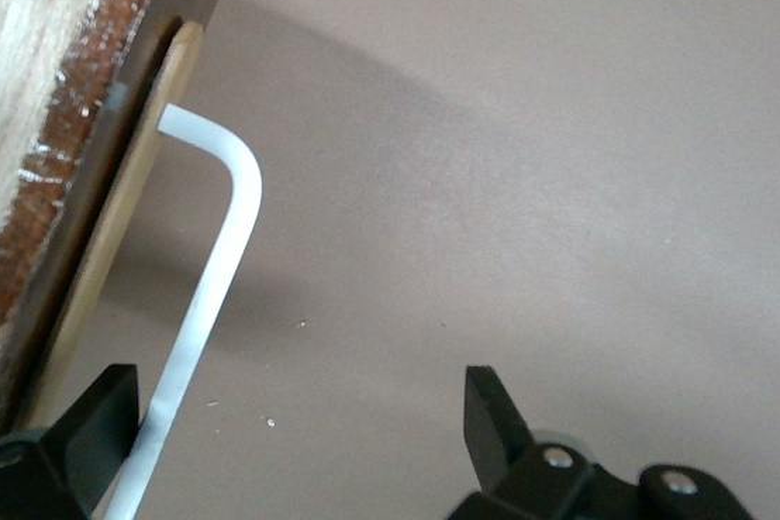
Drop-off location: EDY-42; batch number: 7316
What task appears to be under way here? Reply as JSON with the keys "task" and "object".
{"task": "probably reaching for a handle to pull something open or push it shut", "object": "silver metal handle"}
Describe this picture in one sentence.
A curved silver metal handle sticks out from the wooden edge of a piece of furniture, with black gripper fingers at the bottom of the view and a plain greyish-beige surface behind.
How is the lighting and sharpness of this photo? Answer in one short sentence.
The light is soft and a bit dim with faint shadows, and the image looks slightly grainy.
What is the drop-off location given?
EDY-42
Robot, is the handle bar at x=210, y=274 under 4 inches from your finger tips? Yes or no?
Yes
